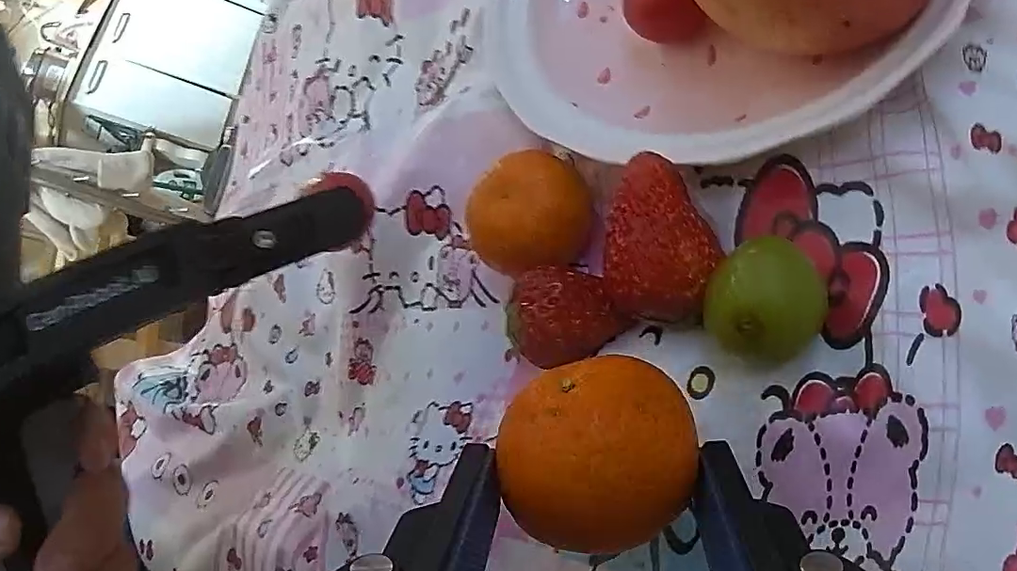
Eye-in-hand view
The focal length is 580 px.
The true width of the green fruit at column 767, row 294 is 3 cm.
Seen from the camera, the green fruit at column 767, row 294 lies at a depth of 13 cm.
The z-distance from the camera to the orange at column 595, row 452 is 11 cm.
